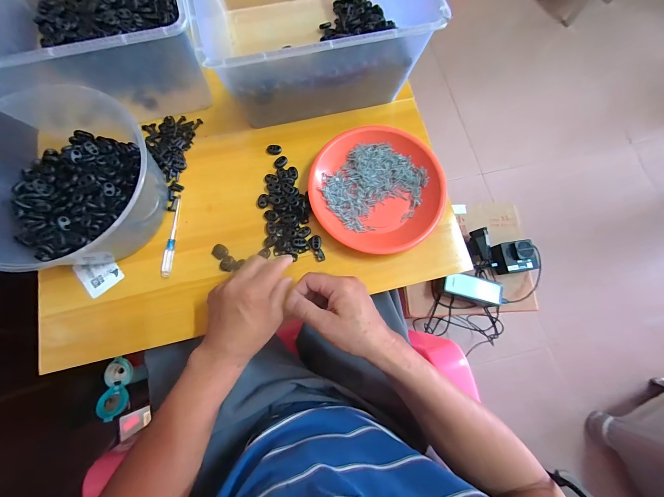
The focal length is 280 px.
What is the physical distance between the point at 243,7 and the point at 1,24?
350mm

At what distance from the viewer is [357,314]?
30.8 cm

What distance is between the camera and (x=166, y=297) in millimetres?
384

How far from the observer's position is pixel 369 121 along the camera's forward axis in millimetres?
477

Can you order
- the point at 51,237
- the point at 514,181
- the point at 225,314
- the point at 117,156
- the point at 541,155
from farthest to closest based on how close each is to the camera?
the point at 514,181
the point at 541,155
the point at 117,156
the point at 51,237
the point at 225,314

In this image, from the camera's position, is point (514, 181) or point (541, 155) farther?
point (514, 181)

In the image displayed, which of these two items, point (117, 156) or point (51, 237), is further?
point (117, 156)

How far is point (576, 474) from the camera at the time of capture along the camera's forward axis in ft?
2.641

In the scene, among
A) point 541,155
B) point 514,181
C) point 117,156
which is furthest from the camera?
point 514,181

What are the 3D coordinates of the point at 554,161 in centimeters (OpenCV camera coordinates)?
(111.5, -43.8, 140.6)

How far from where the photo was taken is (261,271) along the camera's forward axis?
13.24 inches

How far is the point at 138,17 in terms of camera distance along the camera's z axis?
456 mm

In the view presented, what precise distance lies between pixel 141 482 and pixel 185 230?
0.949ft

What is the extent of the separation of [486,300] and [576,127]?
115.7 centimetres

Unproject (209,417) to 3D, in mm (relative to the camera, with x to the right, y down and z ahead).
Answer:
(-133, 184, 306)

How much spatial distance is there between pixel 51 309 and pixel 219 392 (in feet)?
0.900

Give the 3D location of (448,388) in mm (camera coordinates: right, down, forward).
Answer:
(131, 157, 315)

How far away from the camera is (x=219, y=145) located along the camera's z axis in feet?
1.472

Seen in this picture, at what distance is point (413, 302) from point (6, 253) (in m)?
0.677

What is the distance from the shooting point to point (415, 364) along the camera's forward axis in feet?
1.007

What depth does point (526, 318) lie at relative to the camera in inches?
35.12

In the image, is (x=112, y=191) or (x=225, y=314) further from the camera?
(x=112, y=191)

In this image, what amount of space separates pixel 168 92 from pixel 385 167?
374mm
